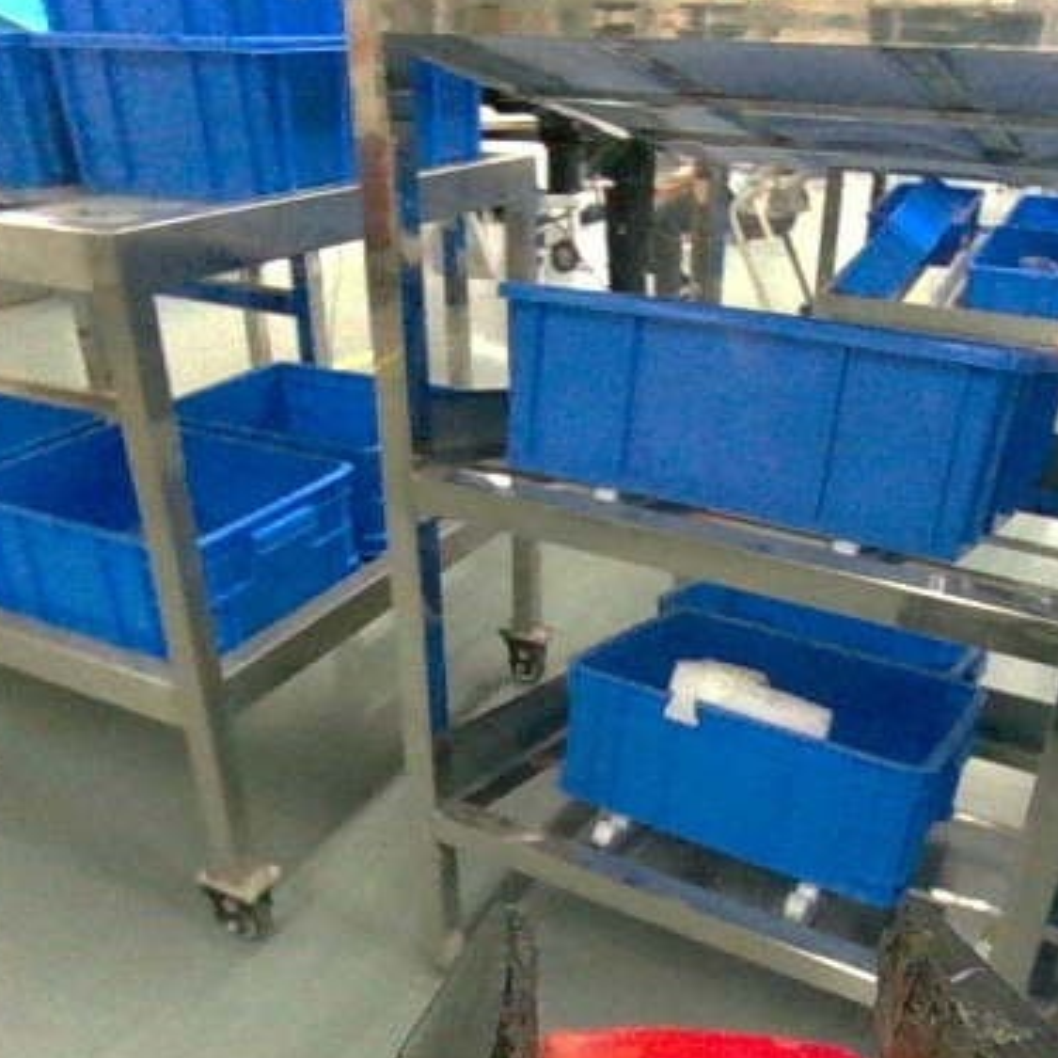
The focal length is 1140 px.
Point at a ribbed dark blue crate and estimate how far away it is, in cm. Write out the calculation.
Location: (811, 424)
Endpoints: (759, 517), (789, 316)
Span in pixels = sqrt((789 - 759)^2 + (517 - 316)^2) = 203 px
Physical span ≈ 17.0 cm
Distance from the camera = focal length * physical span / span in pixels = 1140 * 17.0 / 203 = 95.5 cm
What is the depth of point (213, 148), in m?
1.299
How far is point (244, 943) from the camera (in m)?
1.504
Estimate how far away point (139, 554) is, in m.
1.308
